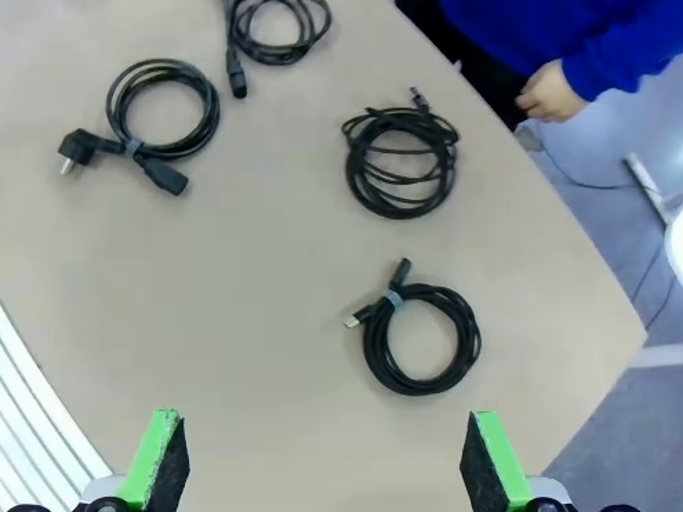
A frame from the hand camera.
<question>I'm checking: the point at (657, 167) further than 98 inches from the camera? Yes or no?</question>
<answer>No</answer>
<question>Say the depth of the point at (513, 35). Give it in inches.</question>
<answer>Roughly 27.5 inches</answer>
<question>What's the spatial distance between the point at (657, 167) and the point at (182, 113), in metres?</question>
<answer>Roughly 2.106 metres</answer>
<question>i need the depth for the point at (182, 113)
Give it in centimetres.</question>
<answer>Roughly 52.6 centimetres</answer>
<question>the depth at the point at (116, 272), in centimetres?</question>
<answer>Roughly 47.1 centimetres</answer>
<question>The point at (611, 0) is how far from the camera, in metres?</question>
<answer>Roughly 0.539 metres</answer>
